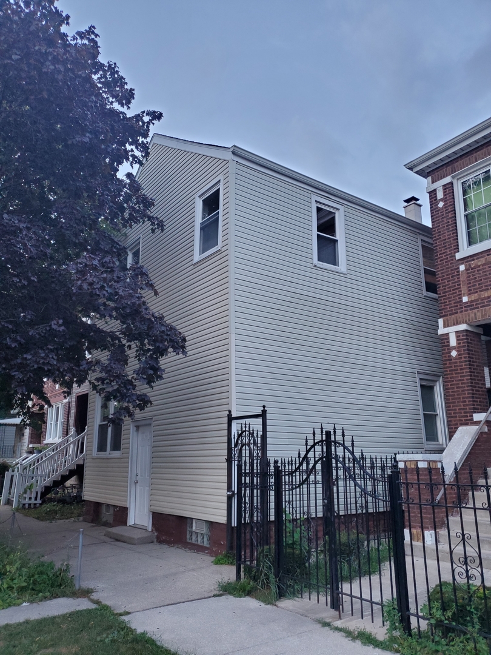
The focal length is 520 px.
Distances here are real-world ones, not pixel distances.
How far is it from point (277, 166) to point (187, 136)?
321cm

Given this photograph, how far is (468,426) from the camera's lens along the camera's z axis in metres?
10.1

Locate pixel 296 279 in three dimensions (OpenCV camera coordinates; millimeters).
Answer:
(1050, -999, 10805)

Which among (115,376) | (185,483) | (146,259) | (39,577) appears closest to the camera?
(39,577)

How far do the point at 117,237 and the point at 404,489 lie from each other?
1002 centimetres

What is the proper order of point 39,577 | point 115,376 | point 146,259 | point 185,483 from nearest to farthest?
point 39,577, point 115,376, point 185,483, point 146,259

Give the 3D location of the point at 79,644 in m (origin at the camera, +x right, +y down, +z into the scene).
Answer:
(-1.57, 3.00, 4.93)

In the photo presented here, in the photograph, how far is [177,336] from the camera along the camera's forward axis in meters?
9.12

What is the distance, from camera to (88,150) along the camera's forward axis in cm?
916

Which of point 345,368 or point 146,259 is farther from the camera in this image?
point 146,259

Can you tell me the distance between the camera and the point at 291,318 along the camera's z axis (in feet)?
34.4

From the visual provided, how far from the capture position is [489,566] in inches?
281

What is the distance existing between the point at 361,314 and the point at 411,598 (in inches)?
265

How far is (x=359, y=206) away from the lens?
12.6 metres

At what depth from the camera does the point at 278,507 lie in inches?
263

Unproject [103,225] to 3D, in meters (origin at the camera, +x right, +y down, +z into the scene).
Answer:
(-3.64, -2.61, 13.41)

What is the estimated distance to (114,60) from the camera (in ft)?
33.0

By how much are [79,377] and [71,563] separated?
307 cm

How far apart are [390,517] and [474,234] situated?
25.9 feet

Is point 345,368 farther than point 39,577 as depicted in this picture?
Yes

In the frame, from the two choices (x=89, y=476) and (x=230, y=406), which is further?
(x=89, y=476)

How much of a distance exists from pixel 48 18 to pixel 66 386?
21.1 feet

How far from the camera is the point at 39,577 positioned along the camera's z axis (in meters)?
6.87
